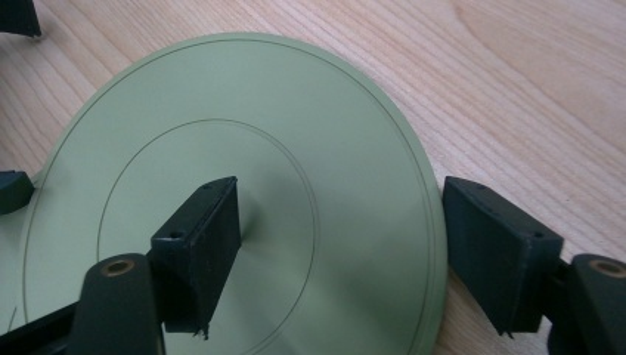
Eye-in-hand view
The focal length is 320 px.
Query: Which is closest to the camera between pixel (538, 252) and pixel (290, 238)?
Result: Pixel (538, 252)
Query: What's the distance from my viewpoint to pixel (133, 28)? Answer in inches. Round it.
Result: 6 in
Query: Distance of pixel (390, 203) from the lens? Answer in inches. Round it.
Result: 3 in
Query: Say which is nearer to the lens: pixel (400, 315) or pixel (445, 45).
Result: Pixel (400, 315)
Query: Need depth of pixel (487, 164) from the camera. Answer in inches. Round it.
Result: 4 in
Query: distance from pixel (133, 28) to pixel (290, 238)? Answer in inches. Round it.
Result: 5 in
